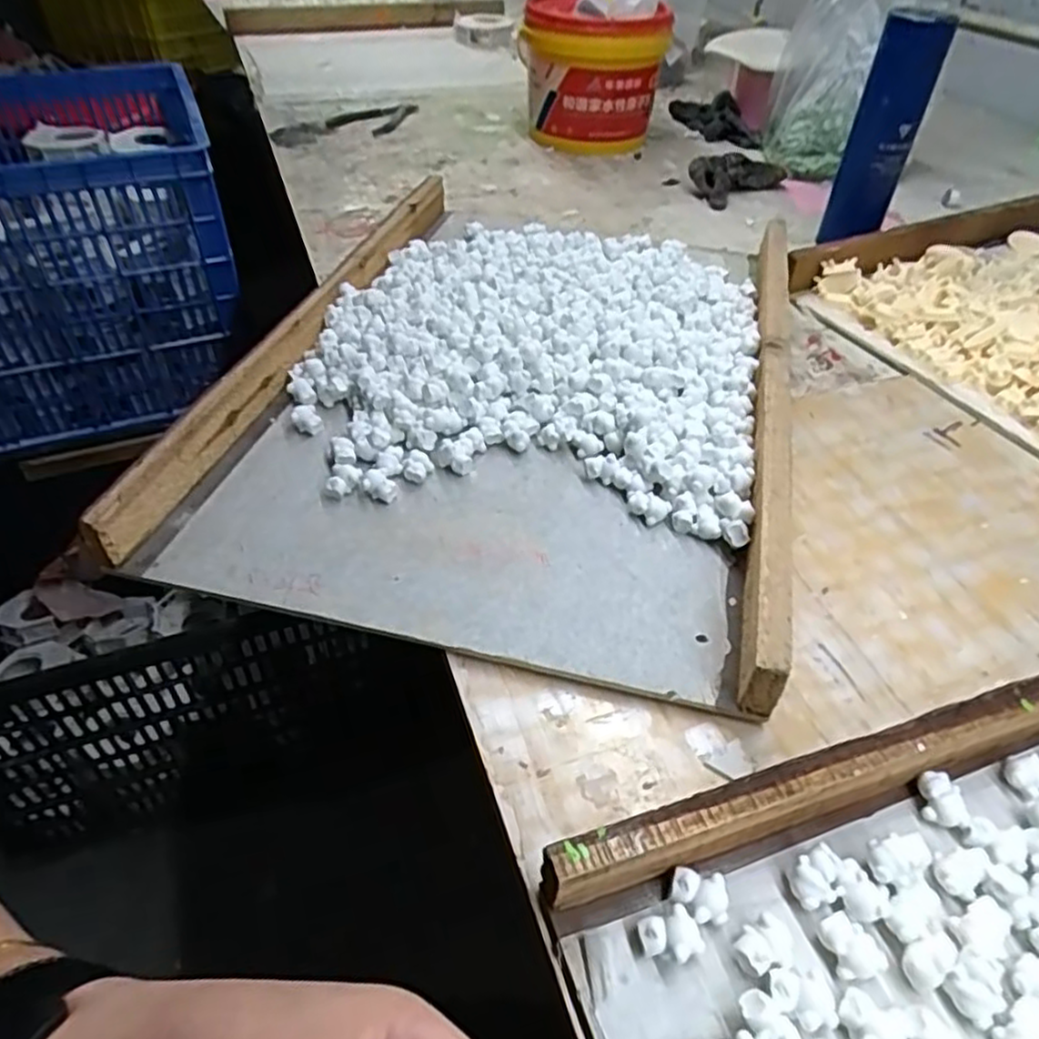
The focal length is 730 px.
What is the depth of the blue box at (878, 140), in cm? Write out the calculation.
Edges: (924, 8), (850, 237)
Real size ≈ 24.9 cm
Size in pixels = √((924 - 850)² + (237 - 8)²) = 241 px
Depth = focal length · real size / size in pixels = 730 · 24.9 / 241 = 75.4 cm
